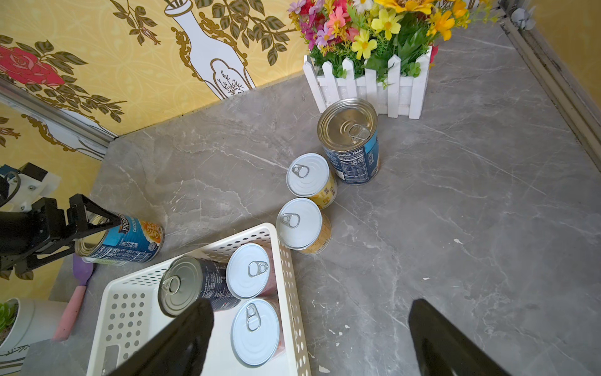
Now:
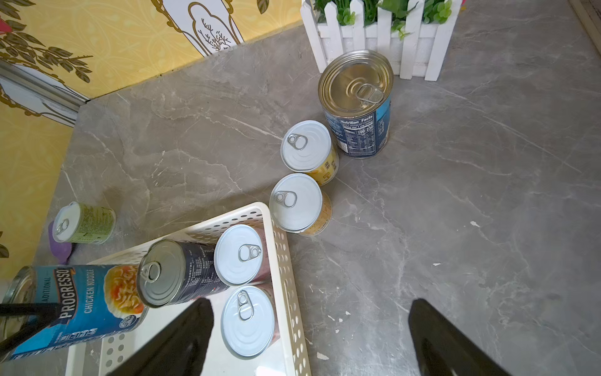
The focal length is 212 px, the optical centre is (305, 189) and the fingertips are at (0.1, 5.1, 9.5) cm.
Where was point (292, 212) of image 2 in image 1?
[295, 232]
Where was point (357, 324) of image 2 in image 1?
[356, 337]
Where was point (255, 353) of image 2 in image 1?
[261, 362]
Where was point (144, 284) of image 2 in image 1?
[164, 296]
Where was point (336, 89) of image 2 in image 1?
[332, 128]
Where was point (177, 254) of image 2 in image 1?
[195, 269]
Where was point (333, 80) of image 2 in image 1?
[329, 121]
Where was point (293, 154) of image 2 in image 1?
[297, 181]
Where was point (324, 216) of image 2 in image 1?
[324, 235]
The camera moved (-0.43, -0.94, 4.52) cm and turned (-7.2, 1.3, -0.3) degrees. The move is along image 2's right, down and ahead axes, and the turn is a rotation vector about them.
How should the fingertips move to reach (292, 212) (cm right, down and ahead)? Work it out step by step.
In image 1: (295, 232)
Lens distortion: small
With the camera's turn undone = (295, 232) rotated by (7.2, -1.3, 0.3) degrees = (290, 205)
Parallax in y = 205 - 212 = -7 px, too small to triangulate
Depth ~ 28.1 cm
Right of the camera ~ -1.8 cm
Down from the camera ~ 2.9 cm
From the fingertips = (right, down, depth) - fingertips = (-1.8, 2.9, 28.1) - (0.1, 5.1, 9.5) = (-1.9, -2.2, 18.6) cm
Is that point where the fingertips would close? no
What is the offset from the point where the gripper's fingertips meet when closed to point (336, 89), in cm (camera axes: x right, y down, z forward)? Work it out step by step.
In image 1: (332, 128)
Lens distortion: small
With the camera's turn undone = (332, 128) rotated by (7.2, -1.3, 0.3) degrees = (329, 98)
Parallax in y = 98 - 89 = 9 px, too small to triangulate
Depth ~ 25.6 cm
Right of the camera ~ 3.7 cm
Down from the camera ~ -11.3 cm
From the fingertips = (right, down, depth) - fingertips = (3.7, -11.3, 25.6) - (0.1, 5.1, 9.5) = (3.6, -16.4, 16.1) cm
Is that point where the fingertips would close? no
